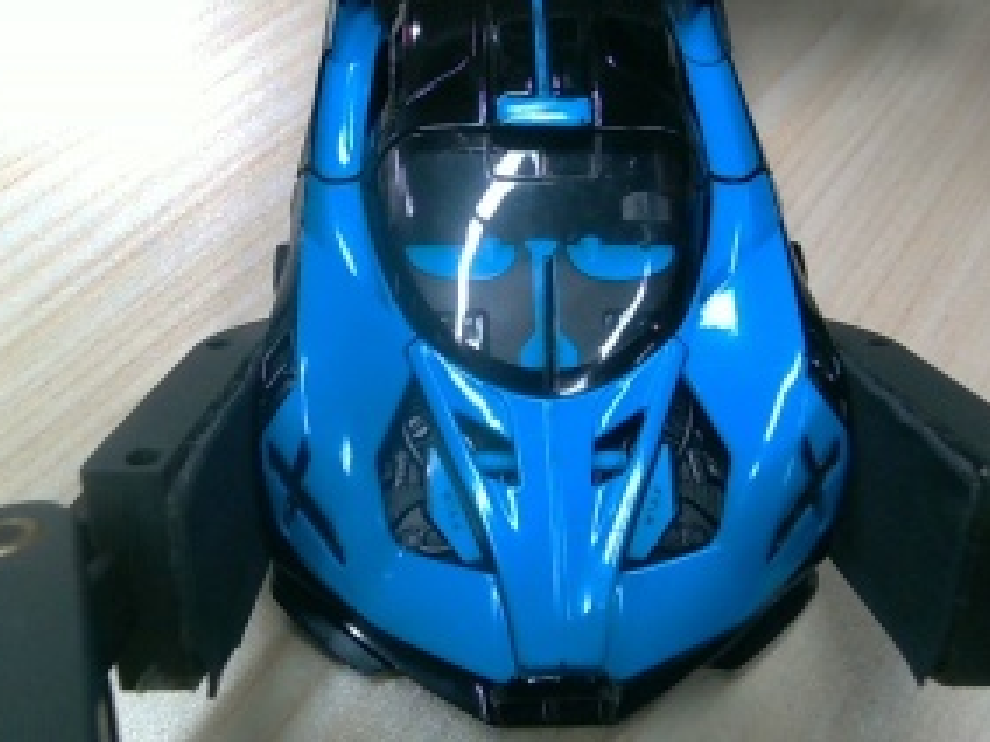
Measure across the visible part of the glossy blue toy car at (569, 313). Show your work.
Actual span ≈ 5.9 cm
Edges: (274, 313), (816, 313)
Span in the image = 816 − 274 = 542 px
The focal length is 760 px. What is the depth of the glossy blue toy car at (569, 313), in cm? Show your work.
Distance = focal length × actual span ÷ span in the image = 760 × 5.9 ÷ 542 = 8.3 cm
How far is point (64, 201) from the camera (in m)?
0.130
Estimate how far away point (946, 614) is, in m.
0.065
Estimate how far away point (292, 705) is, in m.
0.091
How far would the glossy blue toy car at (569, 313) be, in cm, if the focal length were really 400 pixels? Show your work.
Distance = focal length × actual span ÷ span in the image = 400 × 5.9 ÷ 542 = 4.4 cm
